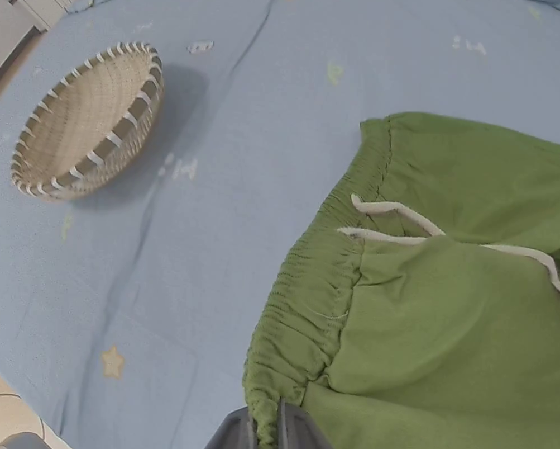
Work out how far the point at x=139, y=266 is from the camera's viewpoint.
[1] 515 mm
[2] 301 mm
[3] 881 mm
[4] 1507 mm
[2] 301 mm
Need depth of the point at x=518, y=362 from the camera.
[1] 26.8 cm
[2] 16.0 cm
[2] 16.0 cm
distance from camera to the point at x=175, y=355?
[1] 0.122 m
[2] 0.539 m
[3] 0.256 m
[3] 0.256 m
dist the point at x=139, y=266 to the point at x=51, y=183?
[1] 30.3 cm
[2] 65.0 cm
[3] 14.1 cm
[3] 14.1 cm
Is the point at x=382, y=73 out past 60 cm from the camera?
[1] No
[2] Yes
[1] No
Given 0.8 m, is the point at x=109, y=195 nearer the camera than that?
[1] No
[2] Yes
[2] Yes
